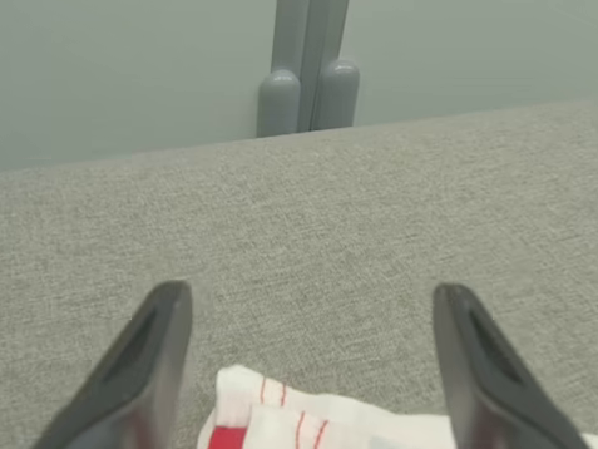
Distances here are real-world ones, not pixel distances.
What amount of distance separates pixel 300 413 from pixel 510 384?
0.07 meters

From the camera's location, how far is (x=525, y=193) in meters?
0.26

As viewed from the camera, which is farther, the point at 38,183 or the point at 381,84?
the point at 381,84

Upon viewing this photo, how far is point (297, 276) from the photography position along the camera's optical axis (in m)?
0.20

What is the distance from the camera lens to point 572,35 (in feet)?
2.27

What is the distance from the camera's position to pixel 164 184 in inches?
9.52

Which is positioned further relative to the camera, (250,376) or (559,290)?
(559,290)

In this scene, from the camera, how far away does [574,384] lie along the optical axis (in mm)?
174

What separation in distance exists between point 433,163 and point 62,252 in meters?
0.16

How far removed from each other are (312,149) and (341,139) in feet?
0.07

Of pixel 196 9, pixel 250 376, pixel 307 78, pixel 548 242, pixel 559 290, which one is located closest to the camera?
pixel 250 376

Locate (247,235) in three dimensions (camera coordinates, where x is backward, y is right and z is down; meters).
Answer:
(-0.215, -0.018, 0.004)

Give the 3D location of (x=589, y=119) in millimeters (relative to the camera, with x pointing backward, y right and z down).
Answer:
(-330, 154, -55)

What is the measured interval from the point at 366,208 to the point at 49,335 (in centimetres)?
12.2

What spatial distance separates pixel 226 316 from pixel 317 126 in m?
0.47

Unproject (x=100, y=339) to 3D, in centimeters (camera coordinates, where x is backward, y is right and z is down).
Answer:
(-17.0, -5.6, 3.2)

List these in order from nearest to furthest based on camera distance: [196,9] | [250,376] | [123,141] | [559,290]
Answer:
[250,376], [559,290], [196,9], [123,141]

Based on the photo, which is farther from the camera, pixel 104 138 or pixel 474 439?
pixel 104 138

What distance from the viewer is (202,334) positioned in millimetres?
175

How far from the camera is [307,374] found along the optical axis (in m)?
0.17

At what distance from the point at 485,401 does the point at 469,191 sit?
7.21 inches

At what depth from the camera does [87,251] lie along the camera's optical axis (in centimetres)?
20.1

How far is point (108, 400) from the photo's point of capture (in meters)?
0.08
